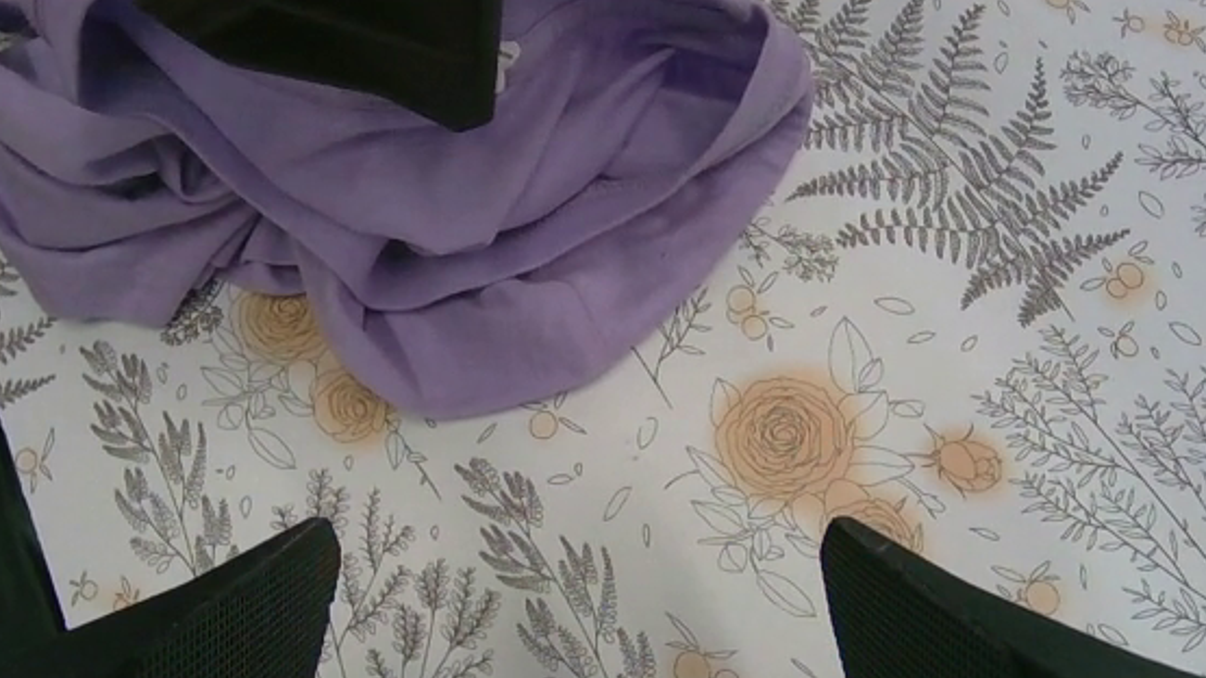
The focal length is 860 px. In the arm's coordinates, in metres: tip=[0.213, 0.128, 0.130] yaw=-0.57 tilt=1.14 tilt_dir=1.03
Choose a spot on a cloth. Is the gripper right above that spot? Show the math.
Cloth: pixel (481, 268)
Where the gripper would land: (608, 591)
Offset right in the picture: about -0.038 m
Offset up in the picture: about 0.099 m
Picture right, in the arm's axes = (cos(yaw), sin(yaw)) = (cos(-0.57), sin(-0.57)) = (0.842, -0.540)
Picture up, in the arm's axes = (-sin(yaw), cos(yaw)) = (0.540, 0.842)
Move = offset right * picture right + offset up * picture up = -0.038 * (0.842, -0.540) + 0.099 * (0.540, 0.842) = (0.021, 0.104) m
New position = tip + move = (0.213, 0.128) + (0.021, 0.104) = (0.234, 0.232) m
Length of the move = sqrt(0.021^2 + 0.104^2) = 0.106 m
Lined up (within 0.02 m)? 0.106 >= 0.02, so no
